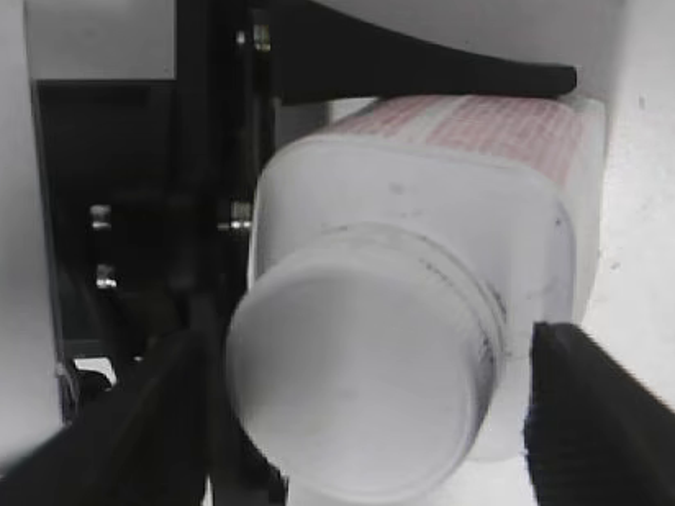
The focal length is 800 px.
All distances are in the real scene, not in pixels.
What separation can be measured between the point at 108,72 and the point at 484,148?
15.6cm

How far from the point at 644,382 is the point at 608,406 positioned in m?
0.152

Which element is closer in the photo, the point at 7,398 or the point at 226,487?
the point at 7,398

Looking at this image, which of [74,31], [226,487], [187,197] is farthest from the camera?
[74,31]

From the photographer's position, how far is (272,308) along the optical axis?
0.111 m

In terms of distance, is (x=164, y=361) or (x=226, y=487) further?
(x=226, y=487)

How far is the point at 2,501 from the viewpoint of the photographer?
78 millimetres

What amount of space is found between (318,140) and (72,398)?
0.183 ft

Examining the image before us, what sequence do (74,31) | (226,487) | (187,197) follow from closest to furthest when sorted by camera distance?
(187,197) → (226,487) → (74,31)

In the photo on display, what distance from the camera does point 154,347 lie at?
0.364 ft

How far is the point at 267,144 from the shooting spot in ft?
0.610

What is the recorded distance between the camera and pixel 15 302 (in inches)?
4.44

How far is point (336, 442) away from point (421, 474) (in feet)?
0.041

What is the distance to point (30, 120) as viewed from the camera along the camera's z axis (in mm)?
107

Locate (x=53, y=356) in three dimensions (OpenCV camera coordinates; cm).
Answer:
(-4.0, 1.4, 11.6)

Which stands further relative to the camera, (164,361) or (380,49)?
(380,49)

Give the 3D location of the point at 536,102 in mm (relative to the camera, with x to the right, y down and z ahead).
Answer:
(44, -33, 173)

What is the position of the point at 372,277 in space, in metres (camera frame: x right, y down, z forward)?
(0.005, 0.003, 0.107)

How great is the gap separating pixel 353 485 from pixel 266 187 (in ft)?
0.166

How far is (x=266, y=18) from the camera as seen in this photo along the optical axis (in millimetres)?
167

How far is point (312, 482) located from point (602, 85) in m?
0.134

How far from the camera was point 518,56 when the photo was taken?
0.206 meters

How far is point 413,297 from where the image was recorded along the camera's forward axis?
0.344ft
